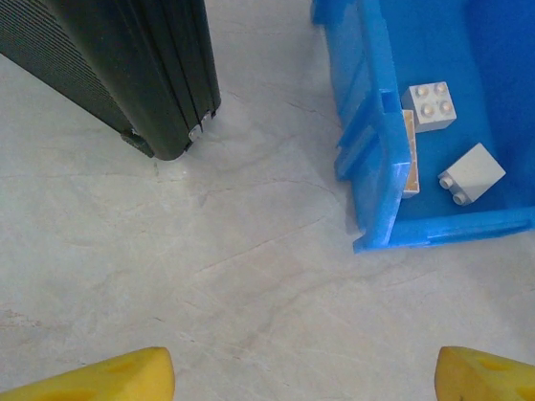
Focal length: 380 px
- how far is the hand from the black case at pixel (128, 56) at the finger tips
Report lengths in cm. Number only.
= 13.9
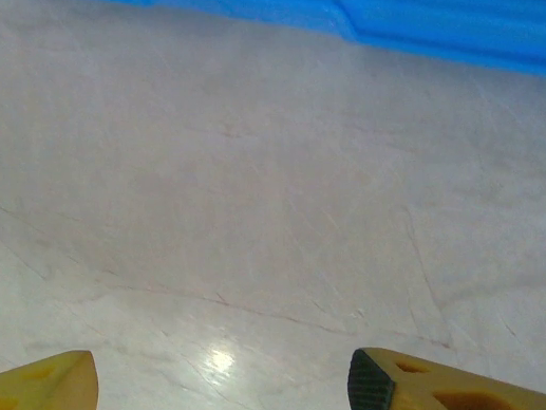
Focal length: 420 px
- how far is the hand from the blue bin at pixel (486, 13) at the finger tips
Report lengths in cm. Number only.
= 10.9
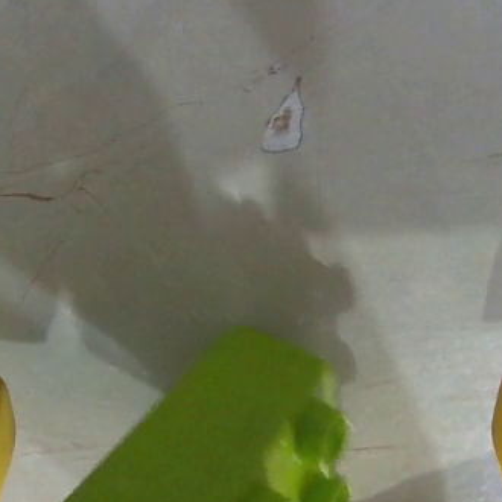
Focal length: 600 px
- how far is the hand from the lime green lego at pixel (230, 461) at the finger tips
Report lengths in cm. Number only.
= 1.2
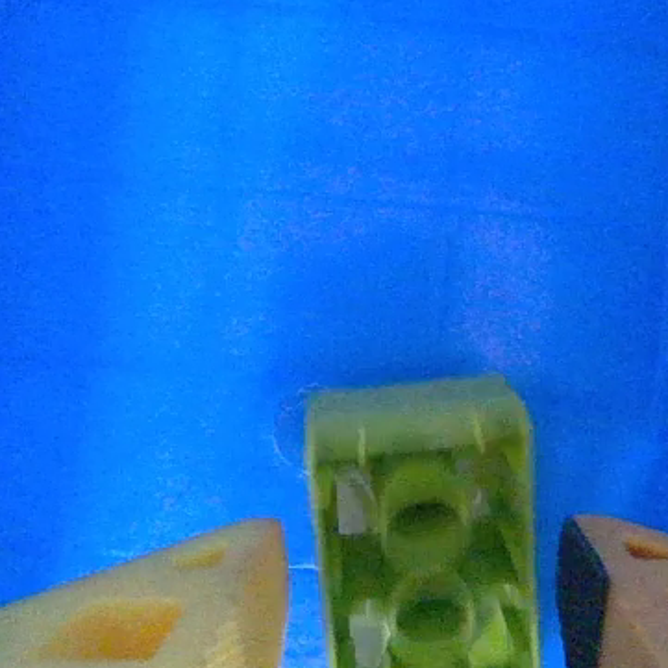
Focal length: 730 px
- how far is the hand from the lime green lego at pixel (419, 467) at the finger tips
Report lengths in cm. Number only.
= 1.7
